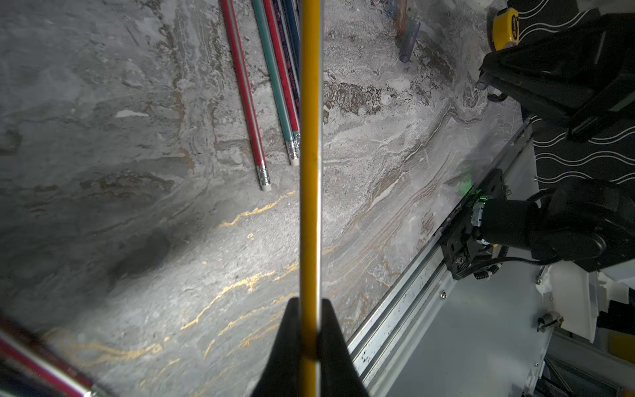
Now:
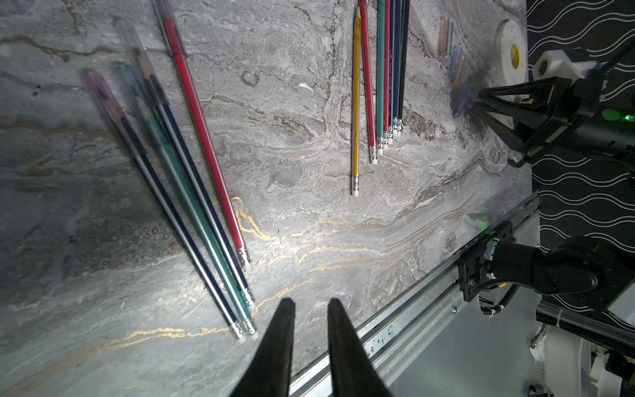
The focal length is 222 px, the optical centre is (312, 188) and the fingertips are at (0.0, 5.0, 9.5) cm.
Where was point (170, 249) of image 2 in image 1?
out of view
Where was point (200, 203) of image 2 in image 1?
out of view
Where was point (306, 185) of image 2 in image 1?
[184, 255]
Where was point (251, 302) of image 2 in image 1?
out of view
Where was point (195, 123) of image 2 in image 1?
out of view
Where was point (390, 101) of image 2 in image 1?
[293, 86]
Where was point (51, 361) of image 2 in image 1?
out of view
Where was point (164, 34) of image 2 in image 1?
out of view
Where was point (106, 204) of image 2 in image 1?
out of view
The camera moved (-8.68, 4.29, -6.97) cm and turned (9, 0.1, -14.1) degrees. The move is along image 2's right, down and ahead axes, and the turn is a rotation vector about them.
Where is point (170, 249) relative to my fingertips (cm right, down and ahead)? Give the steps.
Same point in image 1: out of view, so can't triangulate
Depth by eye ~ 15.0 cm
Right of the camera ~ -9.6 cm
Down from the camera ~ 3.9 cm
Offset = (right, down, depth) - fingertips = (-9.6, 3.9, 15.0) - (0.0, 5.0, 9.5) = (-9.6, -1.1, 5.5) cm
Would closing now pinch that exact spot? no
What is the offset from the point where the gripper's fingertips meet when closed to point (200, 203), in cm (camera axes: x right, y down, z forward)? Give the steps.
Same point in image 1: out of view, so can't triangulate
Depth by eye ~ 15.7 cm
Right of the camera = (x - centre x) * depth / focal length = (200 - 312) * 15.7 / 222 = -7.9 cm
Down from the camera = (y - centre y) * depth / focal length = (203 - 188) * 15.7 / 222 = 1.1 cm
Offset = (right, down, depth) - fingertips = (-7.9, 1.1, 15.7) - (0.0, 5.0, 9.5) = (-7.9, -3.9, 6.2) cm
Would closing now pinch that exact spot? no
